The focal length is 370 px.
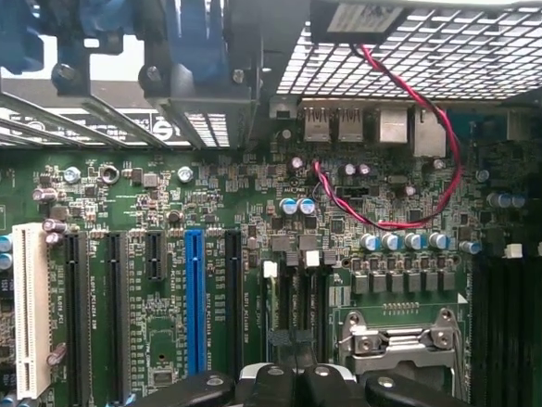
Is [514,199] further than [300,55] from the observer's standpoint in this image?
Yes

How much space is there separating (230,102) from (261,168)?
0.111 metres

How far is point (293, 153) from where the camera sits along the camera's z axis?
0.673 feet

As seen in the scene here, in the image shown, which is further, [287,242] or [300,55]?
[287,242]

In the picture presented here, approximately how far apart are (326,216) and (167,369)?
12.4cm

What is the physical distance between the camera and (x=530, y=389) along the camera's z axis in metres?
0.221

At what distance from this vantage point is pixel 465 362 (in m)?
0.219

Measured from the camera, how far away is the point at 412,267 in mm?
214

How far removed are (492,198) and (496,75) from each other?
0.101 metres

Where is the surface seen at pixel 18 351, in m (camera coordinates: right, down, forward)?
(-0.125, 0.073, 0.180)

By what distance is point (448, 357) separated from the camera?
0.210 metres

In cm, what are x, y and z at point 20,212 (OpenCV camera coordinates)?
(-13.3, 0.5, 19.2)

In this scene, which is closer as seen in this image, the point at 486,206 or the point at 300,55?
the point at 300,55

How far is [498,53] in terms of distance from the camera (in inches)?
4.52

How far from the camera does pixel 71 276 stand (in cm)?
18.8

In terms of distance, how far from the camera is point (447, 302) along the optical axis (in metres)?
0.217

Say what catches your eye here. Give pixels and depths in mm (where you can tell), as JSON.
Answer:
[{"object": "red wire", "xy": [456, 159]}, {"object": "ram", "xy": [272, 300], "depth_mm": 175}]
